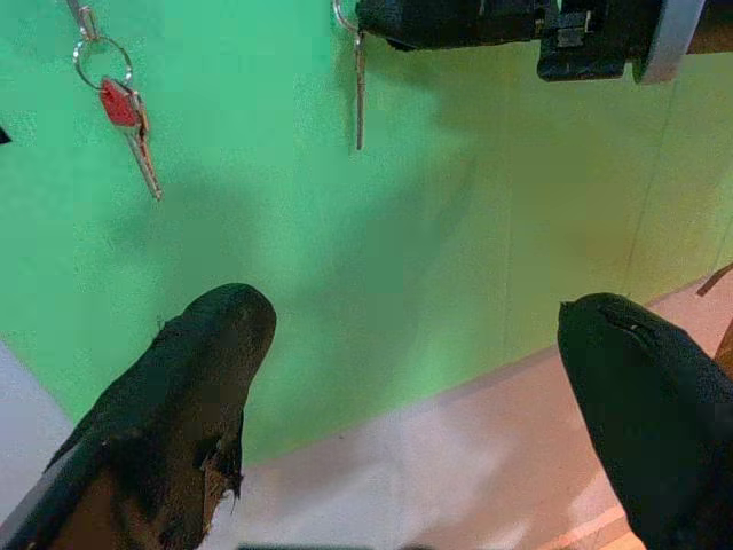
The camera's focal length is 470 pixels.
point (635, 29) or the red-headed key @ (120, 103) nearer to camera Point (635, 29).
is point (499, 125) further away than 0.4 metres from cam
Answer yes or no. No.
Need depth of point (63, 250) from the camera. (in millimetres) ~212 millimetres.
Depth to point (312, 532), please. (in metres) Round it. ~0.45 metres.
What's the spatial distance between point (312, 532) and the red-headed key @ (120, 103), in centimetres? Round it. ~42 centimetres.
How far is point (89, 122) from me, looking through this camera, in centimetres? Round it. ~19 centimetres.
